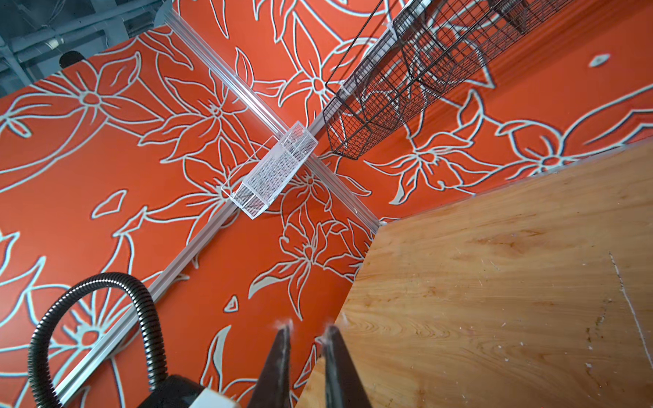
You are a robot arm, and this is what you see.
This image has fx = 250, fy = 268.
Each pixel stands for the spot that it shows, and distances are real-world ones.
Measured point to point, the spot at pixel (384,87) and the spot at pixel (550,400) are 53.5 cm apart.
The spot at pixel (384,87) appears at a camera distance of 56.3 cm.
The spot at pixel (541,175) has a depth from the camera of 53.6 cm.
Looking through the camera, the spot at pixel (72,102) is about 55.1 cm away.
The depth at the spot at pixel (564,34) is 40.0 cm.
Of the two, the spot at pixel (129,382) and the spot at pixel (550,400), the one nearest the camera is the spot at pixel (550,400).
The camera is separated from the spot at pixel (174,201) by 61.5 cm.
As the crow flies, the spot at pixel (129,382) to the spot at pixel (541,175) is 93.1 cm.
